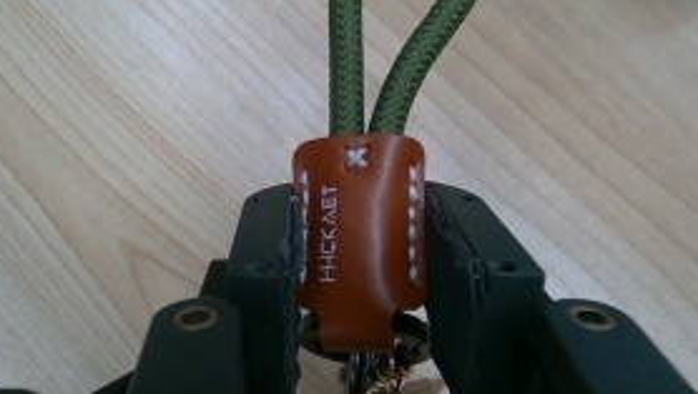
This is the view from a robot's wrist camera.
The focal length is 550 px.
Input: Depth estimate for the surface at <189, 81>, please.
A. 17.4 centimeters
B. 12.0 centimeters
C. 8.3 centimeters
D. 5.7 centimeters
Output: A. 17.4 centimeters
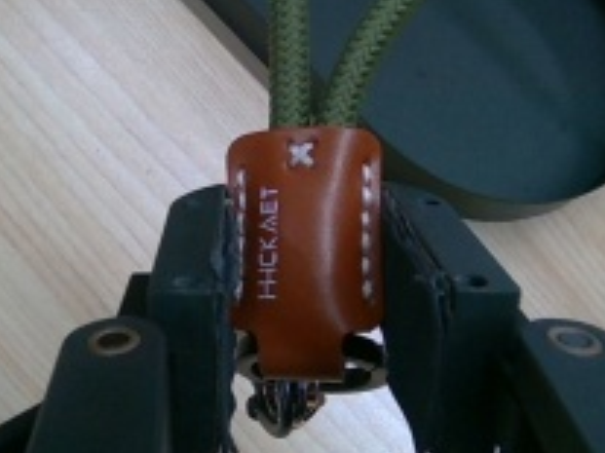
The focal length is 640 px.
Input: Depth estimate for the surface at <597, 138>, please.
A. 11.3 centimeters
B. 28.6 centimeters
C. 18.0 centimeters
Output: B. 28.6 centimeters
